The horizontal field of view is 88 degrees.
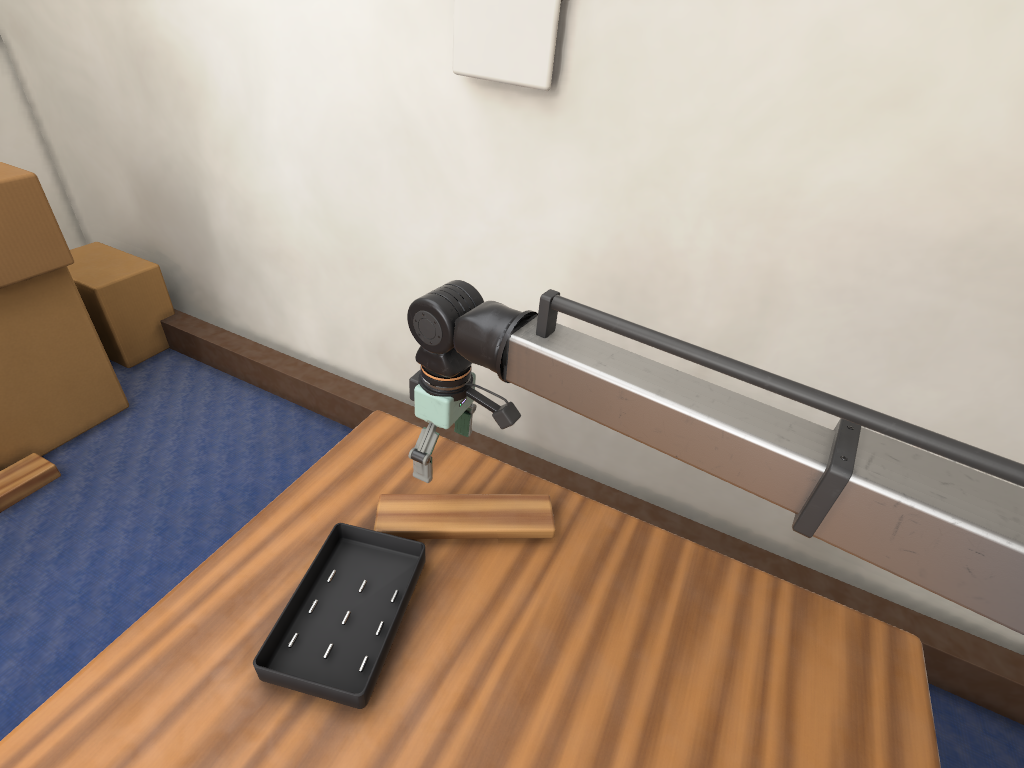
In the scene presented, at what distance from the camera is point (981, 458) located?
379mm

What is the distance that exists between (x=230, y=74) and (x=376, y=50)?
51.9 centimetres

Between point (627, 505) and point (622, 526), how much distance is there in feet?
2.435

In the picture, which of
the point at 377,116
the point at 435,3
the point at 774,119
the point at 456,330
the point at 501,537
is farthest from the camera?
the point at 377,116

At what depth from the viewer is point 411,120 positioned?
1314mm

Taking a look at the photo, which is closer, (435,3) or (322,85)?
(435,3)

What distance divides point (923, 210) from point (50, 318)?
7.050ft

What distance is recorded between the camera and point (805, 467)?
0.431m

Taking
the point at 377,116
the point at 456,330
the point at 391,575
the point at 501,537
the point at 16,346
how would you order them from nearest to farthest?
the point at 456,330, the point at 391,575, the point at 501,537, the point at 377,116, the point at 16,346

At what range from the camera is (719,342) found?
1.262 metres

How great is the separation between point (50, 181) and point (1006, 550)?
2900mm

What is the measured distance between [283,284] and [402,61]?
90.6 cm

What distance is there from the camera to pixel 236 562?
0.709 meters

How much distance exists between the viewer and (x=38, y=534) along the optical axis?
1430mm

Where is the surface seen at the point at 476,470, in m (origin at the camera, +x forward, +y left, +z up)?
(0.879, 0.059, -0.143)

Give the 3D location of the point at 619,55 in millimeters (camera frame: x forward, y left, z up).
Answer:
(1046, -211, 645)

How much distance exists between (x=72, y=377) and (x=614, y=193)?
1.692m

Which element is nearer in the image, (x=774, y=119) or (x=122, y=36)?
(x=774, y=119)

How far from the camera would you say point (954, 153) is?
904 millimetres

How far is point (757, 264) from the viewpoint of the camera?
1134 mm

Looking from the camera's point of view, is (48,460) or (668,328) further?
(48,460)

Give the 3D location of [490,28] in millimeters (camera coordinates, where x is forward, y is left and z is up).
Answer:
(1070, 43, 715)

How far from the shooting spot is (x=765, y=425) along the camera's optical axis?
459mm
